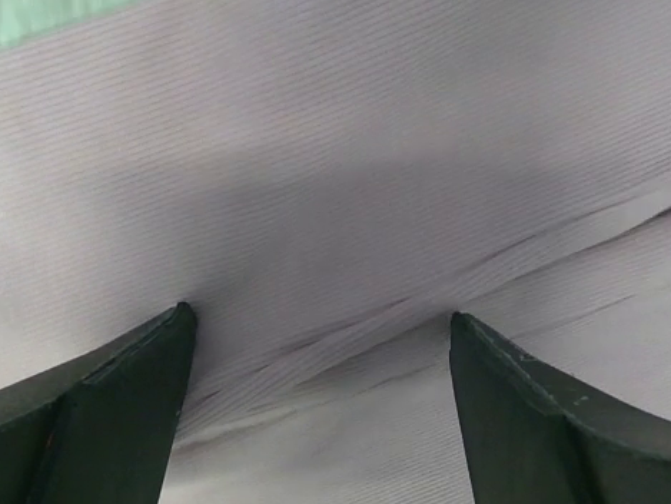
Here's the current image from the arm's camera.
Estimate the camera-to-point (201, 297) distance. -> 14.8cm
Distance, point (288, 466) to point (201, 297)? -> 6.0cm
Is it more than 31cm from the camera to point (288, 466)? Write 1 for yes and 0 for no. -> 0
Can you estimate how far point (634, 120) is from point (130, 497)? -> 15.0cm
